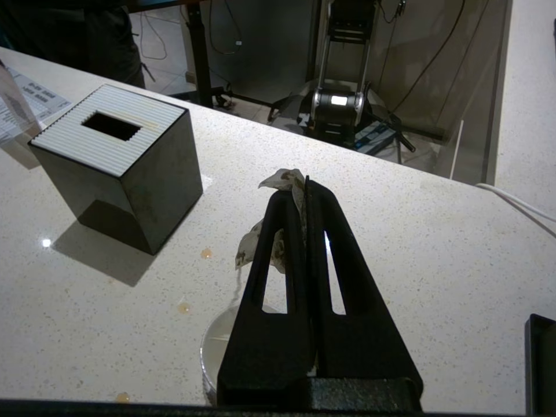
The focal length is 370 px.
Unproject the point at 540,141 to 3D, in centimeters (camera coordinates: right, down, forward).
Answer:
(45.3, -11.5, 64.6)

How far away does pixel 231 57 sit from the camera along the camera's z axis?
1836mm

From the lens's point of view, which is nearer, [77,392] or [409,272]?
[77,392]

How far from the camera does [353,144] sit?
4.812 feet

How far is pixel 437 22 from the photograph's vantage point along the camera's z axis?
1389 mm

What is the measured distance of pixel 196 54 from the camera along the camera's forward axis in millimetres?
1521

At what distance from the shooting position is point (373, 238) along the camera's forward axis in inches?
20.32

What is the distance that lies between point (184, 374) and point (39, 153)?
0.983ft

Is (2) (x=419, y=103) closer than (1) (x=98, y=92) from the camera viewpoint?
No

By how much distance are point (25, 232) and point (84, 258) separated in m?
0.111

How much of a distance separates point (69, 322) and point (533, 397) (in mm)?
514

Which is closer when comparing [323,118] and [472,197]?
[472,197]

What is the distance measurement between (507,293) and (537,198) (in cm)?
18.8

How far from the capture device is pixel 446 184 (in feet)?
1.911

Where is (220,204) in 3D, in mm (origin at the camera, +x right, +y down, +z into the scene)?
(-86, -6, 558)

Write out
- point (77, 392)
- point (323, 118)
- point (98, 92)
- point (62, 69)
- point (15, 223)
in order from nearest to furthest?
point (77, 392), point (98, 92), point (15, 223), point (62, 69), point (323, 118)

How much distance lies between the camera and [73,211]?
0.506 meters

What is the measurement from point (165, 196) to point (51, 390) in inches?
9.70

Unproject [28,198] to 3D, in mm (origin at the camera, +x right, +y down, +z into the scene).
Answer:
(-387, -15, 570)

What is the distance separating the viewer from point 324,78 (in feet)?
4.494

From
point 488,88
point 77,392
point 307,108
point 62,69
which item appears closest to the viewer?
point 77,392

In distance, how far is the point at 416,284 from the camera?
0.470 meters

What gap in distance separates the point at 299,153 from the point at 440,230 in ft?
0.820
